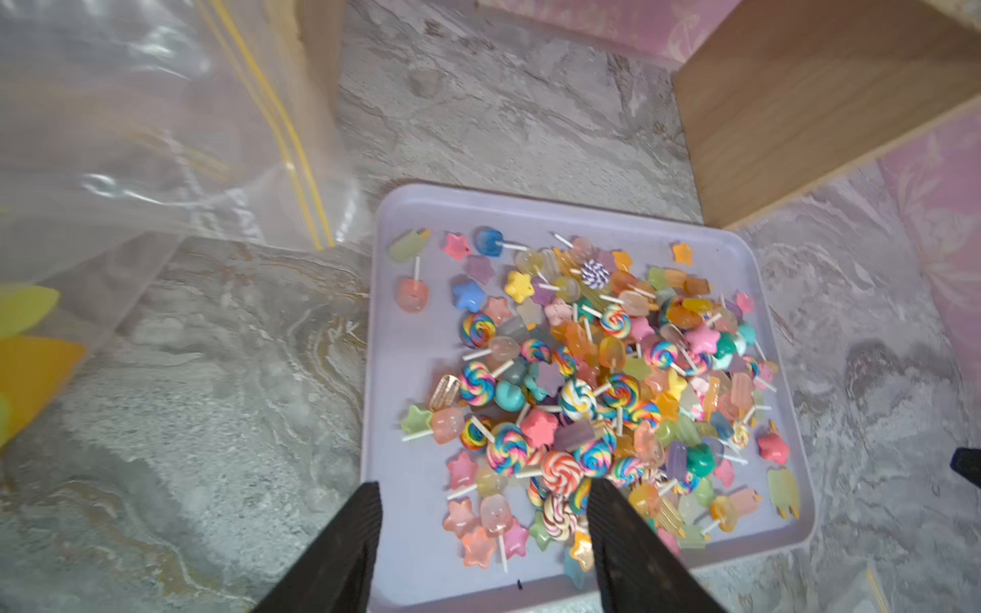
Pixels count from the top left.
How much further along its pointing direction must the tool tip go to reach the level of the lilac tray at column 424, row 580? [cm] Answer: approx. 5.1 centimetres
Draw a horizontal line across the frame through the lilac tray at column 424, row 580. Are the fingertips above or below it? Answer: above
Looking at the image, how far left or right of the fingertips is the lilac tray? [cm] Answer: left 3.7 centimetres
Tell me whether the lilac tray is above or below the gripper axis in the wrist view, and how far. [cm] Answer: down 14.5 centimetres
